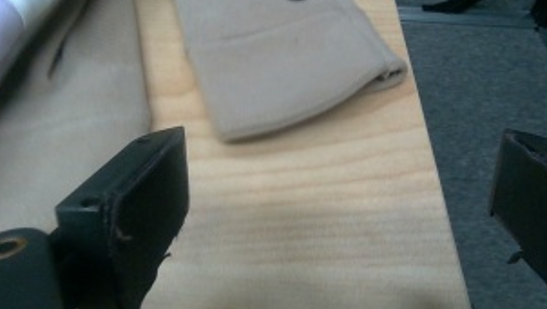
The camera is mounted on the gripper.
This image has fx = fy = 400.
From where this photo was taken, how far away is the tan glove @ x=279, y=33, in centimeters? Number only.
20.4
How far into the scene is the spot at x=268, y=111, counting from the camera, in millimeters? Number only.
169
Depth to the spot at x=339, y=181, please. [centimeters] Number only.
14.7
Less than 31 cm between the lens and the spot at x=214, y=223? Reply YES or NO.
YES
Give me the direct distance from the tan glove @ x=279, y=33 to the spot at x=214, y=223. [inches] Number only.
4.4
